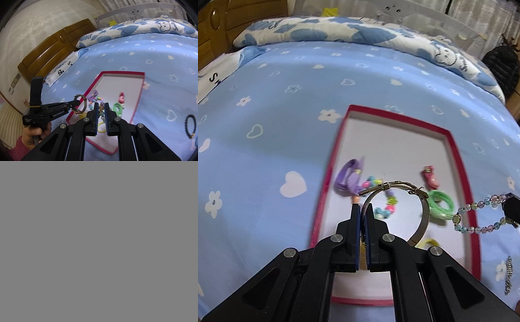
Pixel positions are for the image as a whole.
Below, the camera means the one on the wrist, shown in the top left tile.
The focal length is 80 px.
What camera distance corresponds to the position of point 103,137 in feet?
0.593

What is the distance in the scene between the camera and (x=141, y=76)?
0.267 metres

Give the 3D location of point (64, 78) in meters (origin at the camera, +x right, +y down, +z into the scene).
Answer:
(-0.340, -0.062, 0.660)

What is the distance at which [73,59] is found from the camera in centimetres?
85.3

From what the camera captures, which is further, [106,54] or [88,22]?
[88,22]

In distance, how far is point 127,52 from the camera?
17.66 inches

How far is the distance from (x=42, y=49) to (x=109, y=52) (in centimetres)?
104.6

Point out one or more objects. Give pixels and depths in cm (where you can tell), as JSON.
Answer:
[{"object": "wooden headboard", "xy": [49, 53], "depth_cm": 93.0}, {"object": "yellow hair tie", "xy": [103, 127]}, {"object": "dark bead bracelet", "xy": [191, 126]}]

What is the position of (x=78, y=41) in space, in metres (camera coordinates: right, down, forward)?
(-0.386, -0.788, 1.165)

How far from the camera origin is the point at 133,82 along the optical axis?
0.276 m

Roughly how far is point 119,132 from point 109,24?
1854 mm

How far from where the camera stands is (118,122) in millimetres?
73

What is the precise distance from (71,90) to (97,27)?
5.675 ft

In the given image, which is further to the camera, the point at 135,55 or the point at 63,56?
the point at 63,56

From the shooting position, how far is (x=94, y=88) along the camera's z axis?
349 mm

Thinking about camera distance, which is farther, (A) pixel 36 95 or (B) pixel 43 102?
(B) pixel 43 102

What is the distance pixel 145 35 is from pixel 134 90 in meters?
0.679

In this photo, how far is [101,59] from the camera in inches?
21.92
